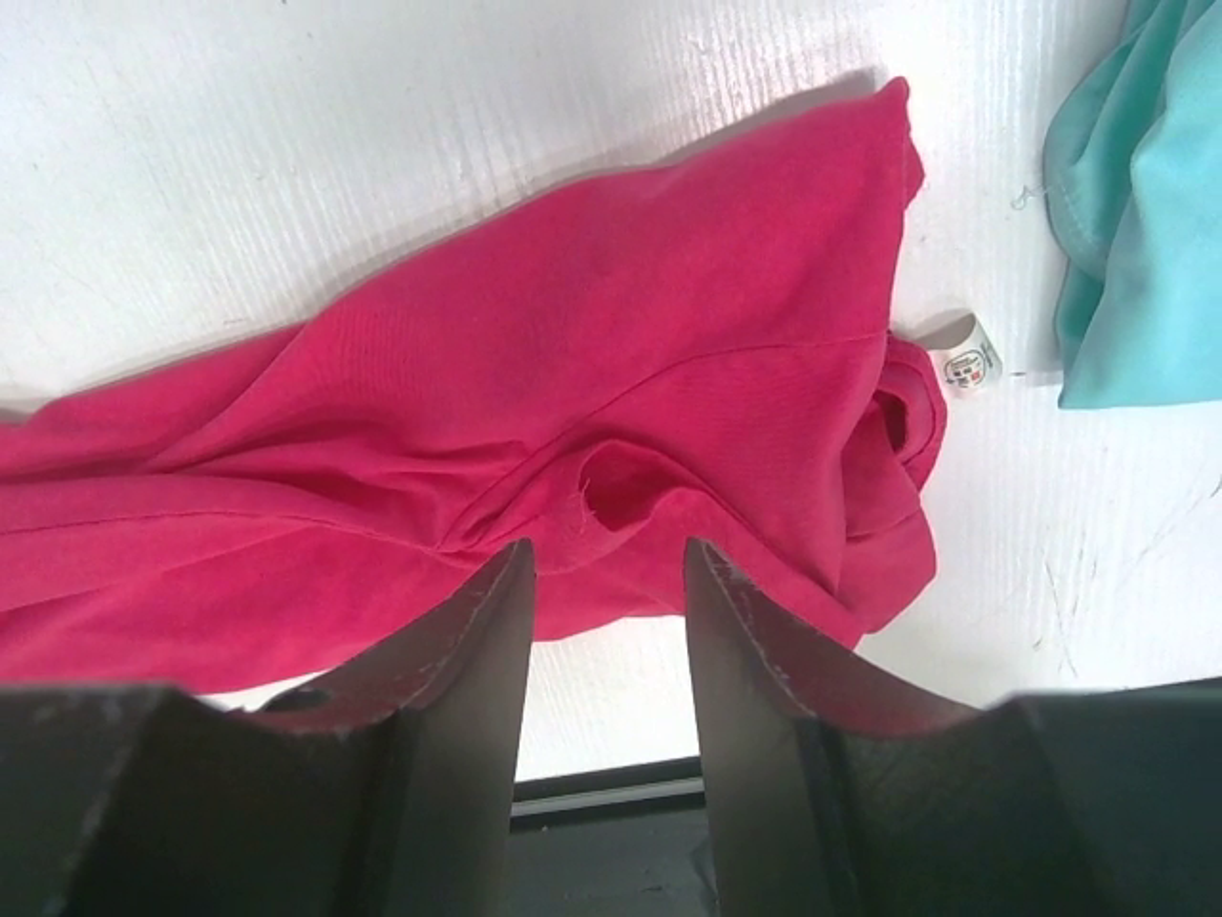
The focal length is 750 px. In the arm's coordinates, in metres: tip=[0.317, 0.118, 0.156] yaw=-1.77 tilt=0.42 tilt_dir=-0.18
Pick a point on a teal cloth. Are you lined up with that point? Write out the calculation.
Teal cloth: pixel (1148, 191)
Where the gripper would land: (614, 371)
Gap right in the image: about 0.155 m
Gap up in the image: about 0.058 m
Image right, in the arm's axes = (cos(yaw), sin(yaw)) = (cos(-1.77), sin(-1.77)) = (-0.198, -0.980)
Image up, in the arm's axes = (-sin(yaw), cos(yaw)) = (0.980, -0.198)
Move = gap right * image right + gap up * image up = 0.155 * (-0.198, -0.980) + 0.058 * (0.980, -0.198) = (0.026, -0.163) m
Goal = tip + move = (0.317, 0.118) + (0.026, -0.163) = (0.343, -0.045) m
Distance to move = sqrt(0.026^2 + (-0.163)^2) = 0.165 m
Lined up (within 0.02 m)? 0.165 >= 0.02, so no
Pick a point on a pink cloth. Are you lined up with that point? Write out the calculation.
Pink cloth: pixel (573, 362)
Where the gripper would land: (614, 371)
Gap right in the image: about -0.013 m
Gap up in the image: about 0.004 m
Image right, in the arm's axes = (cos(yaw), sin(yaw)) = (cos(-1.77), sin(-1.77)) = (-0.198, -0.980)
Image up, in the arm's axes = (-sin(yaw), cos(yaw)) = (0.980, -0.198)
Move = gap right * image right + gap up * image up = -0.013 * (-0.198, -0.980) + 0.004 * (0.980, -0.198) = (0.006, 0.012) m
Goal = tip + move = (0.317, 0.118) + (0.006, 0.012) = (0.323, 0.130) m
Distance to move = sqrt(0.006^2 + 0.012^2) = 0.013 m
Lined up (within 0.02 m)? 0.013 < 0.02, so yes
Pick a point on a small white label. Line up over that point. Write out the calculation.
Small white label: pixel (967, 356)
Where the gripper would land: (614, 371)
Gap right in the image: about 0.127 m
Gap up in the image: about -0.002 m
Image right, in the arm's axes = (cos(yaw), sin(yaw)) = (cos(-1.77), sin(-1.77)) = (-0.198, -0.980)
Image up, in the arm's axes = (-sin(yaw), cos(yaw)) = (0.980, -0.198)
Move = gap right * image right + gap up * image up = 0.127 * (-0.198, -0.980) + (-0.002) * (0.980, -0.198) = (-0.027, -0.124) m
Goal = tip + move = (0.317, 0.118) + (-0.027, -0.124) = (0.290, -0.006) m
Distance to move = sqrt((-0.027)^2 + (-0.124)^2) = 0.127 m
Lined up before moving (within 0.02 m)? 0.127 >= 0.02, so no
